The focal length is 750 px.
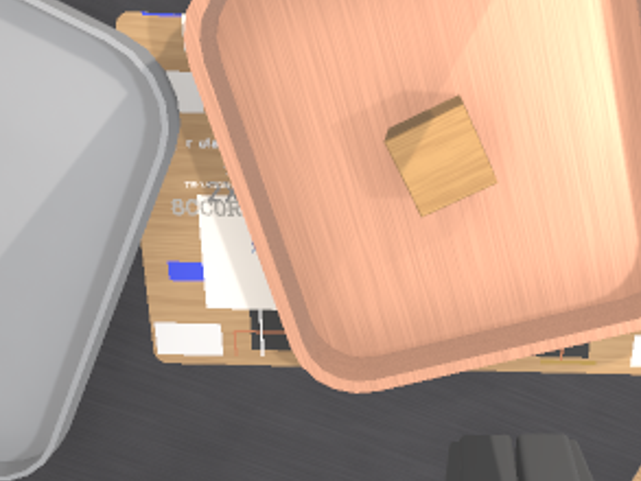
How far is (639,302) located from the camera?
0.438 m

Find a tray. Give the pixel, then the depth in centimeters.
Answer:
(532,88), 42.5 centimeters

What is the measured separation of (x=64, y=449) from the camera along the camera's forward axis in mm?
545

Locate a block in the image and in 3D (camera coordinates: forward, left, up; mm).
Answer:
(440, 156), at (398, -65, 44)

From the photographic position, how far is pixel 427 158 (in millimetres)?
400

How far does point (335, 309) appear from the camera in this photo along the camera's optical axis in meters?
0.482
